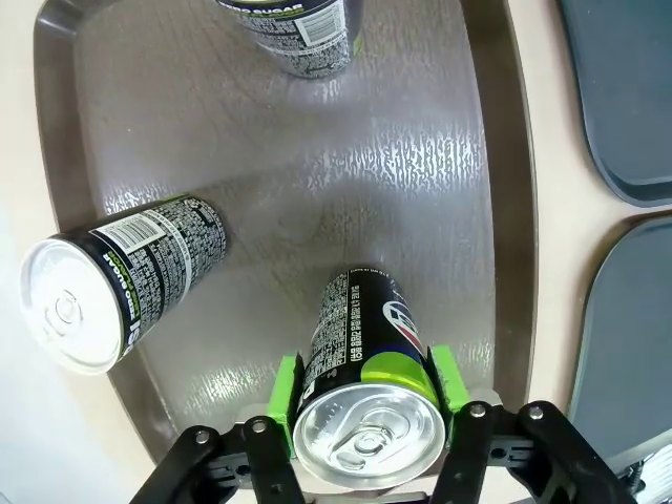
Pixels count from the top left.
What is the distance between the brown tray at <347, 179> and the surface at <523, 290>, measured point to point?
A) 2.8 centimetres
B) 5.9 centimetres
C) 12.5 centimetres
C)
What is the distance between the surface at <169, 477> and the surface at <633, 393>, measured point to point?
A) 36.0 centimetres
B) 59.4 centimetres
A)
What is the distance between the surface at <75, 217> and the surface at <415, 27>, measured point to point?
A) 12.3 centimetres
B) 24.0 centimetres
B)
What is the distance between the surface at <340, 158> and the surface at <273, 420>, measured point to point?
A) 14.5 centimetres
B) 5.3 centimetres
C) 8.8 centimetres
A)
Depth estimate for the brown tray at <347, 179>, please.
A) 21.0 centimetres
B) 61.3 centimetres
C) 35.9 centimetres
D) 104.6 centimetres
A)
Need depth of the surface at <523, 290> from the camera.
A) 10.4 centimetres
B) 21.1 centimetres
B)
